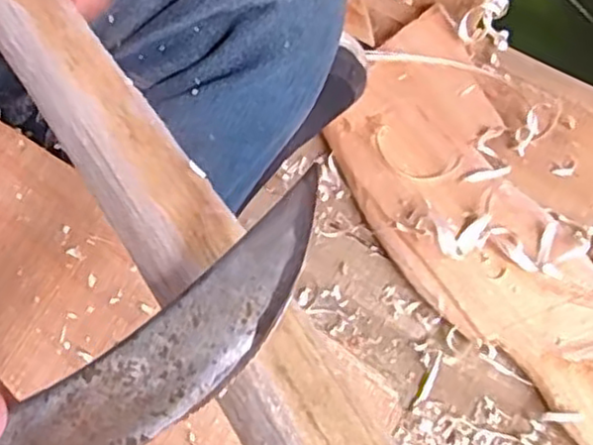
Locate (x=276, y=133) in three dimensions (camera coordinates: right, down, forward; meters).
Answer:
(-0.010, -0.042, 0.330)

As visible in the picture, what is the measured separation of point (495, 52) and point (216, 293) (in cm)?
43.7

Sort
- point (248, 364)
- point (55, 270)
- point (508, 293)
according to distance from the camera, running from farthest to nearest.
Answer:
point (508, 293) > point (55, 270) > point (248, 364)

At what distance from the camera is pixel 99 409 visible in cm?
16.4

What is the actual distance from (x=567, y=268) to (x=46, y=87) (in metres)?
0.379

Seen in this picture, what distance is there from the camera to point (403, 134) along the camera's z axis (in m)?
0.507

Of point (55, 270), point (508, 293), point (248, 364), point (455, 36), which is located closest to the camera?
point (248, 364)

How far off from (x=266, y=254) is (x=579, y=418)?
36.0 centimetres

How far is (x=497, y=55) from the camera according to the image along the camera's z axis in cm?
53.7

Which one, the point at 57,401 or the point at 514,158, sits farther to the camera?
the point at 514,158

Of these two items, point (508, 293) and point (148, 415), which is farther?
point (508, 293)

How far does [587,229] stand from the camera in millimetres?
501

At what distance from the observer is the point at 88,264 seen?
279mm

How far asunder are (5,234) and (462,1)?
0.382 metres

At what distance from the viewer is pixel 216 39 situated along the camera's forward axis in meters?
0.290

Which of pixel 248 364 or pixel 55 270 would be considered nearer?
pixel 248 364

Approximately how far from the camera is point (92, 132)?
0.652ft

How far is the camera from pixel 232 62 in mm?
292

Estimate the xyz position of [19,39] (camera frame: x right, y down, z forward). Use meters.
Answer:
(-0.090, -0.060, 0.221)

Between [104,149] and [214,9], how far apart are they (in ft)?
0.370

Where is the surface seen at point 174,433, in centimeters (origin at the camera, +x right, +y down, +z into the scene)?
(-4.9, 8.5, 27.9)

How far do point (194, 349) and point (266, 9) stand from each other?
175 mm

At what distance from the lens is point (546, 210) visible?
496 millimetres
